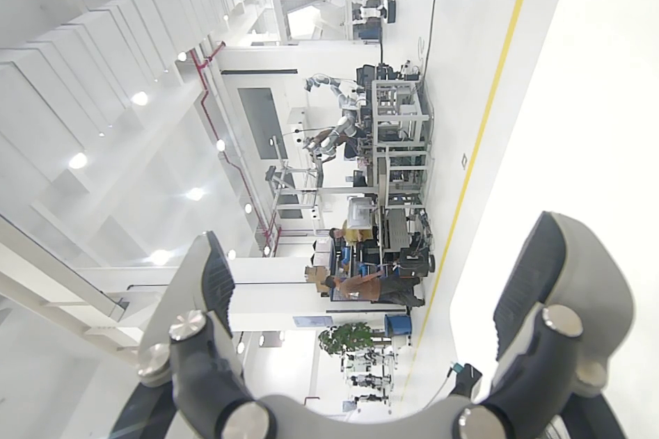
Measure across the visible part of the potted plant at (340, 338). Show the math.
Actual size: about 109.4 cm
Edge pixels: (319, 343), (373, 332)
Apparent size = sqrt((373 - 319)^2 + (343 - 332)^2) = 55 px
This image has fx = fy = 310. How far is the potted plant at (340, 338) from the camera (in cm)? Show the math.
Distance = focal length * actual size / apparent size = 310 * 109.4 / 55 = 616.6 cm
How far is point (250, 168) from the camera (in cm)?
789.4
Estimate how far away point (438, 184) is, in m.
4.07
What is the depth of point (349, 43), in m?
6.68
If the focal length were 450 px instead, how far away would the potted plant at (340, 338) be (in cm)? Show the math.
Distance = focal length * actual size / apparent size = 450 * 109.4 / 55 = 895.1 cm
